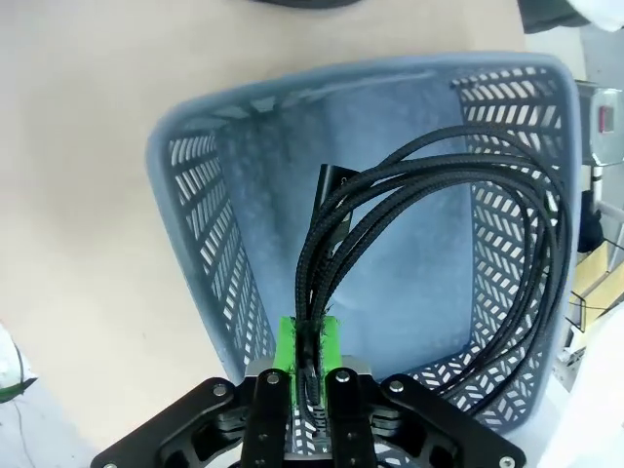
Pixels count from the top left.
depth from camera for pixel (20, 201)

~23.9cm

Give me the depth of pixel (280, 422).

~8.1cm

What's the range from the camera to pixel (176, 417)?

~8.3cm

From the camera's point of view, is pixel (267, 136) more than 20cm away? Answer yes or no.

yes

